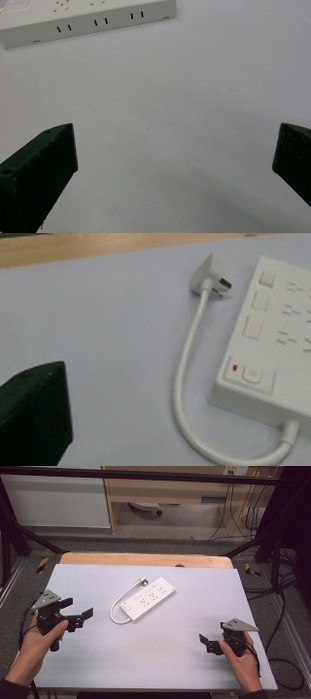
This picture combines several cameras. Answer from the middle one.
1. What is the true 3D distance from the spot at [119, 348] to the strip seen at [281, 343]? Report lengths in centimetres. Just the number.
13.8
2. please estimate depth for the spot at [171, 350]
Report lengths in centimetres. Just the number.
32.1
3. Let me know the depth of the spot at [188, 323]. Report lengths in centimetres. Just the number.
35.0
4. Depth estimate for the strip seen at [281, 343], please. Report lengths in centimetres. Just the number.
30.5
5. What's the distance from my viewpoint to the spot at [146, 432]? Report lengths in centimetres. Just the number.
25.9
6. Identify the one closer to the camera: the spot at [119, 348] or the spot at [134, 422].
spot at [134, 422]
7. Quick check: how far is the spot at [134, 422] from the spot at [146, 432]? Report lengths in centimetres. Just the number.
1.2
